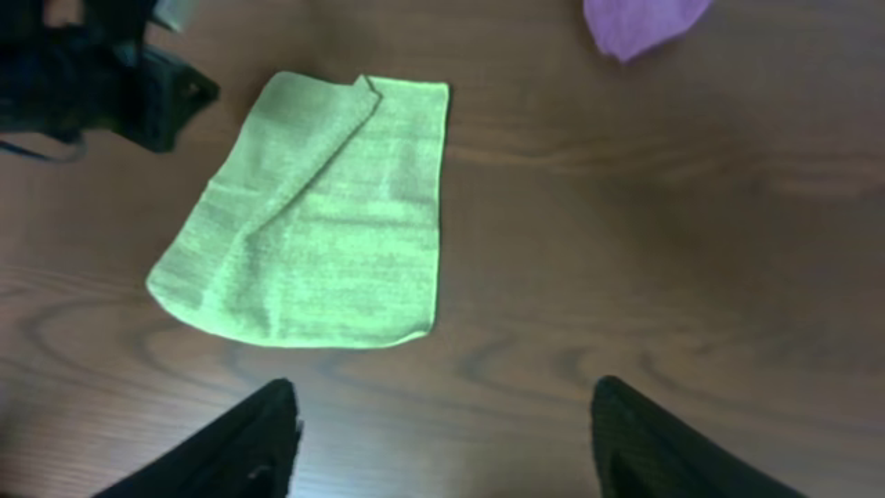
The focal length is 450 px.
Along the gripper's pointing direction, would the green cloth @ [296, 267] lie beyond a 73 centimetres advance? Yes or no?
No.
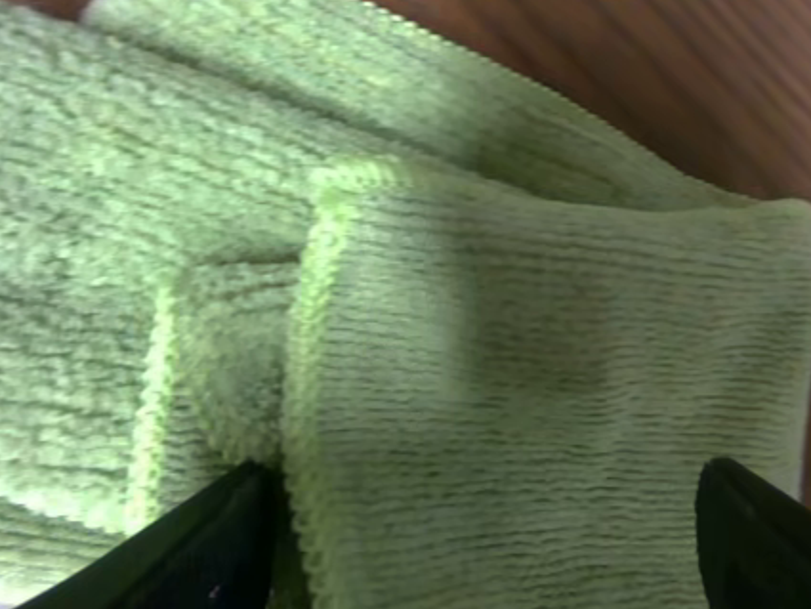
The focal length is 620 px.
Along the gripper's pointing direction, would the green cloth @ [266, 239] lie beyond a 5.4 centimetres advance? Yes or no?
No.
